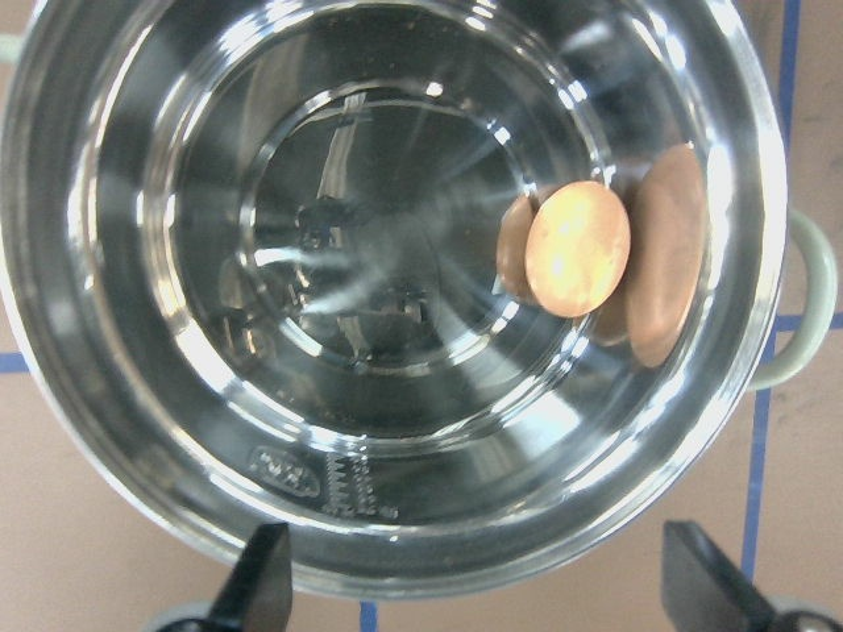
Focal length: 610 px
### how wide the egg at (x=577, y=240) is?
Approx. 4.1 centimeters.

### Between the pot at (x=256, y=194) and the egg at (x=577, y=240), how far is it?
Approx. 13.9 centimeters.

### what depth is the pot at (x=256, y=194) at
Approx. 26.8 centimeters.

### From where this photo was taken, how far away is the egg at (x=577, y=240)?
Approx. 24.0 centimeters.

